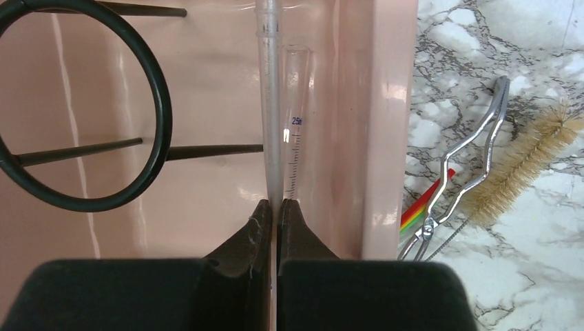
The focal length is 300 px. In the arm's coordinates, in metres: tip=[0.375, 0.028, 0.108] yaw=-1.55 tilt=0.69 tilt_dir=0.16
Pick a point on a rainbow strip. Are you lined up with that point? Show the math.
Rainbow strip: pixel (412, 215)
Where the gripper would land if lowered straight down: (295, 174)
Gap right in the picture ≈ 0.089 m
Gap up in the picture ≈ -0.029 m
Picture right, in the arm's axes = (cos(yaw), sin(yaw)) = (cos(-1.55), sin(-1.55)) = (0.021, -1.000)
Picture up, in the arm's axes = (-sin(yaw), cos(yaw)) = (1.000, 0.021)
Move = gap right × picture right + gap up × picture up = 0.089 × (0.021, -1.000) + (-0.029) × (1.000, 0.021) = (-0.027, -0.090) m
New position = tip + move = (0.375, 0.028) + (-0.027, -0.090) = (0.348, -0.062) m
Length of the move = √((-0.027)² + (-0.090)²) = 0.094 m
Lined up (within 0.02 m)? 0.094 ≥ 0.02, so no
